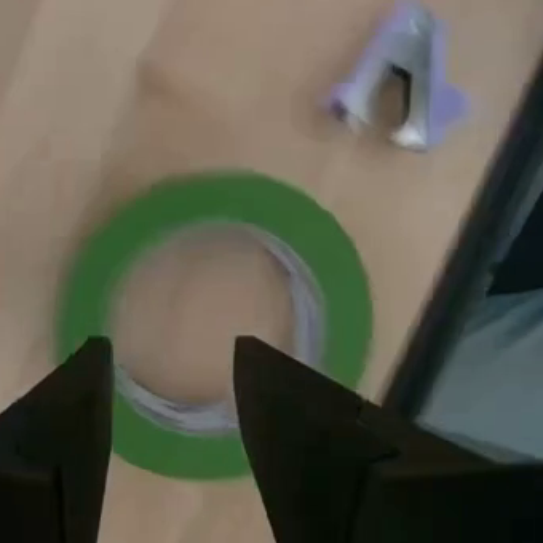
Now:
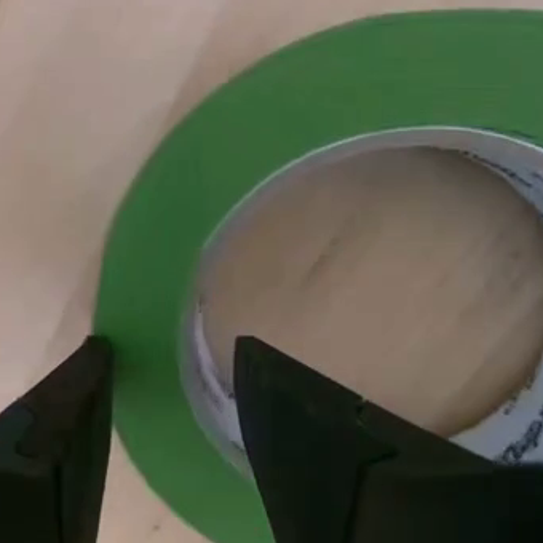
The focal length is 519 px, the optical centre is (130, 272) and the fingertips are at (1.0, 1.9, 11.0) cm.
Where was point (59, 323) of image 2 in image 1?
[24, 361]
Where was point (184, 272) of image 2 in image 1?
[102, 317]
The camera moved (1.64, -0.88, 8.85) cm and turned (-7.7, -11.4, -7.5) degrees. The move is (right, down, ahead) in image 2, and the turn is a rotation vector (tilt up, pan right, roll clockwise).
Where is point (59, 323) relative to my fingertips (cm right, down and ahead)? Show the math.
In image 1: (24, 361)
Lens distortion: small
Corrected for the turn = (24, 361) rotated by (7.7, 11.4, 7.5) degrees = (123, 282)
Disparity in x = 123 - 59 = 64 px
Pixels from centre = 123 - 130 = -7 px
Depth = (focal length * move right - pixels from centre * move ahead) / disparity = (519 * 1.64 - (-7) * 8.85) / 64 = (851.16 - (-61.95)) / 64 = 913.11 / 64 = 14.3 cm
Right of the camera = (x - centre x) * depth / focal length = (59 - 130) * 14.3 / 519 = -2.0 cm
Down from the camera = (y - centre y) * depth / focal length = (323 - 272) * 14.3 / 519 = 1.4 cm
From the fingertips = (right, down, depth) - fingertips = (-2.0, 1.4, 14.3) - (1.0, 1.9, 11.0) = (-3.0, -0.5, 3.3) cm
Between the fingers? no
